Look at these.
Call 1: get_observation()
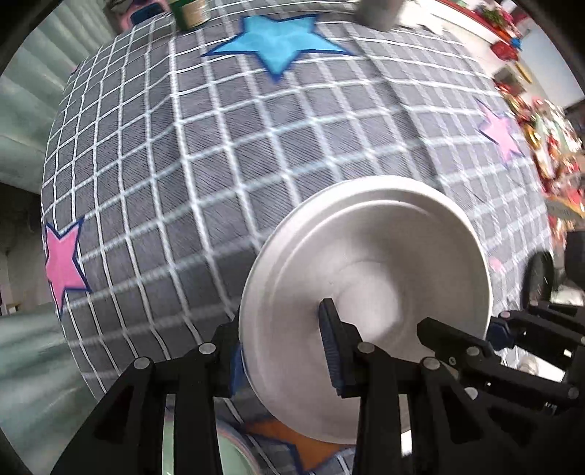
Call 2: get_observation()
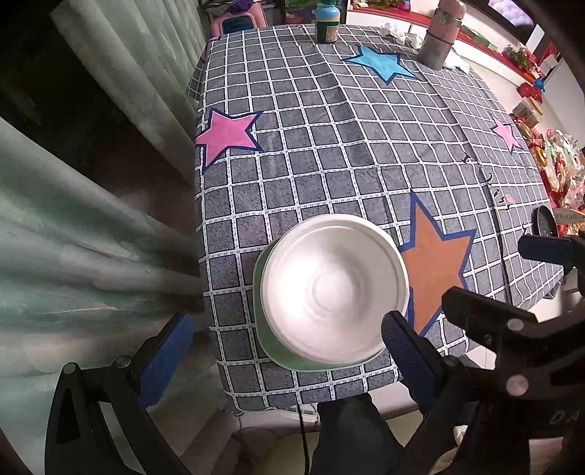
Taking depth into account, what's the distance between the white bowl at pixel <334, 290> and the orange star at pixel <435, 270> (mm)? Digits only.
139
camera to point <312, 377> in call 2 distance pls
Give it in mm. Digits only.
236
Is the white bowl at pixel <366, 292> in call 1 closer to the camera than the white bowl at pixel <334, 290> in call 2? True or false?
true
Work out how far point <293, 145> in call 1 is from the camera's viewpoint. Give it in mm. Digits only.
174
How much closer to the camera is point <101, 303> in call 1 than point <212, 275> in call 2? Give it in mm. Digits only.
94
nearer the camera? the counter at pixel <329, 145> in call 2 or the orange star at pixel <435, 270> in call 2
orange star
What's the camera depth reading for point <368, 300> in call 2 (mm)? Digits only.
219
